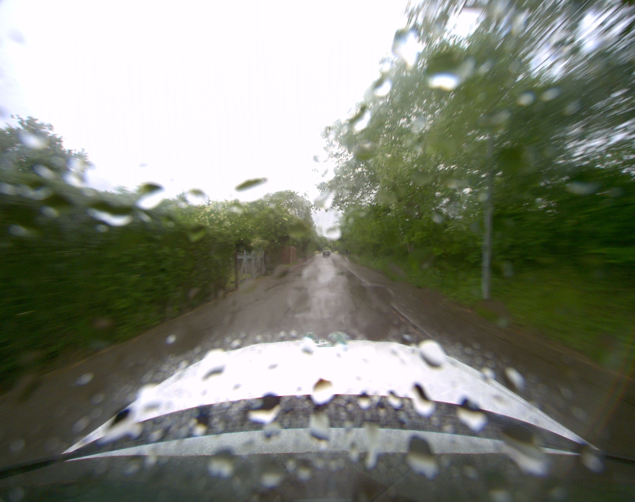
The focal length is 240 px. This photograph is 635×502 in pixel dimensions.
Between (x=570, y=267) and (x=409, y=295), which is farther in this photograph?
(x=409, y=295)

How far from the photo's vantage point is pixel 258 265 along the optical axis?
1262 cm

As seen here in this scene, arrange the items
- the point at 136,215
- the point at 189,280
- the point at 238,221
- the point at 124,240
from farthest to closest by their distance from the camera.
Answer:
the point at 238,221 > the point at 189,280 > the point at 136,215 > the point at 124,240

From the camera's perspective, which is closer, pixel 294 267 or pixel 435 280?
pixel 435 280

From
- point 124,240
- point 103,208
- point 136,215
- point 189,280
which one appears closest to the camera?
point 103,208

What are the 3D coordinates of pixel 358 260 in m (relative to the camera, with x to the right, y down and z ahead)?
(3.76, 1.07, 24.63)

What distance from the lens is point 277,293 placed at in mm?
8424

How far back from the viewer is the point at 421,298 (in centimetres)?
680

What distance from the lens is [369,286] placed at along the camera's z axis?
958 centimetres

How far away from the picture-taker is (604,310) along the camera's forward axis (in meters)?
3.38

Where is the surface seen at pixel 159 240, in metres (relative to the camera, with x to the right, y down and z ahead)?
(-3.27, -0.18, 4.78)

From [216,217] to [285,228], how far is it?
4521mm

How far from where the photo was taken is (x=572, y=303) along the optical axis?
12.4 feet

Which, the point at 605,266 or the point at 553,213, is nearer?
the point at 605,266

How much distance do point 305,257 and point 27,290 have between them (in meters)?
33.7

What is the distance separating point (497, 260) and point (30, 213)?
8.64 meters

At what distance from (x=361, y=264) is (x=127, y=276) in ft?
63.7

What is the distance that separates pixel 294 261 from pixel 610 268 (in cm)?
2297

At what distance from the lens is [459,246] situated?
6946mm

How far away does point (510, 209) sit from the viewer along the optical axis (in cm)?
582

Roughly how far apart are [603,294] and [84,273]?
7520 millimetres

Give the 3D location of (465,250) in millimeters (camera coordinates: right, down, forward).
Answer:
(4520, 31, 7493)

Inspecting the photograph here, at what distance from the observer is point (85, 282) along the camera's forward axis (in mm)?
3366
